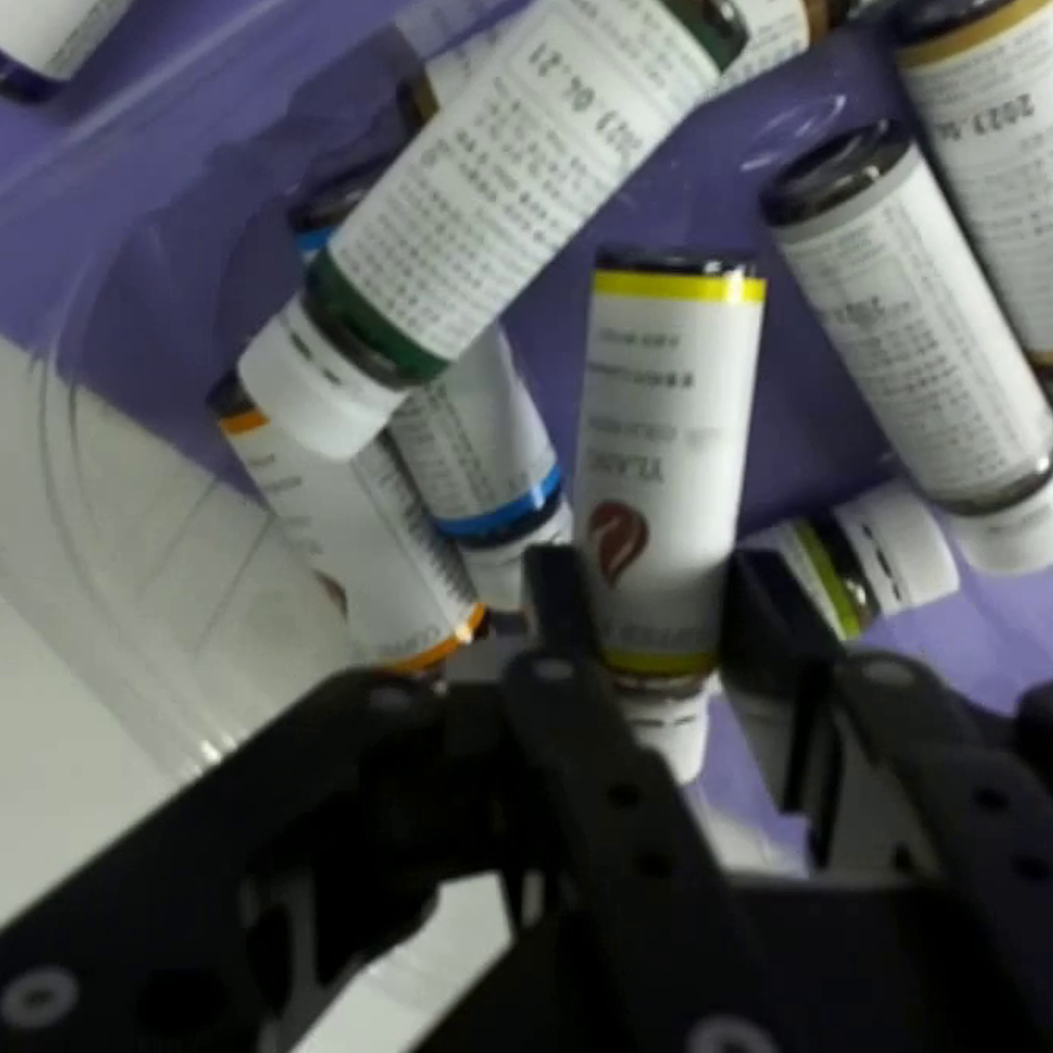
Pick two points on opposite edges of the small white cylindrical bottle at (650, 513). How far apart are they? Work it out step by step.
Real size: about 2.3 cm
Opposite edges: (571, 504), (735, 524)
Size in the image = sqrt((735 - 571)^2 + (524 - 504)^2) = 165 px
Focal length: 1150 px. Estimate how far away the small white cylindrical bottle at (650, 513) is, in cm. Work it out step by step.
Depth = focal length * real size / size in the image = 1150 * 2.3 / 165 = 16.0 cm
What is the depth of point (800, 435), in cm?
20.2
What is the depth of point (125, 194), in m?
0.193
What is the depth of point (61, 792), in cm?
25.3
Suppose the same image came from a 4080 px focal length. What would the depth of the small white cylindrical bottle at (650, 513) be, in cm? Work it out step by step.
Depth = focal length * real size / size in the image = 4080 * 2.3 / 165 = 56.9 cm
